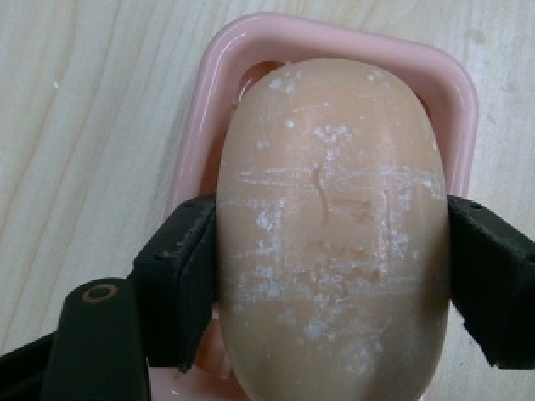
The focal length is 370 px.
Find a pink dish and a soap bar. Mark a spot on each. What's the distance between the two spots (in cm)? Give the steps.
Pink dish: at (267, 39), depth ≈ 11.8 cm
Soap bar: at (332, 209), depth ≈ 7.4 cm
Difference across the image ≈ 5.5 cm
Depth difference = 11.8 - 7.4 = 4.4 cm
Total distance = √(difference across the image² + depth difference²) = √(5.5² + 4.4²) = 7.0 cm
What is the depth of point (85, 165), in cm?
14.1
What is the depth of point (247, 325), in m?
0.075
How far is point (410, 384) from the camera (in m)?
0.076
